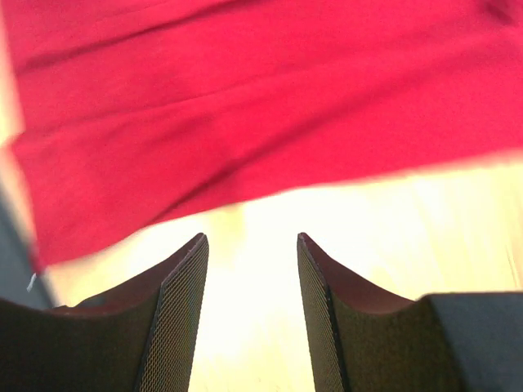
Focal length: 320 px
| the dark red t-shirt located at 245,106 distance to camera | 10 inches. |
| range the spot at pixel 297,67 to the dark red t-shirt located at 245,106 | 2 inches. |
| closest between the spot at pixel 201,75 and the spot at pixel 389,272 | The spot at pixel 201,75. |
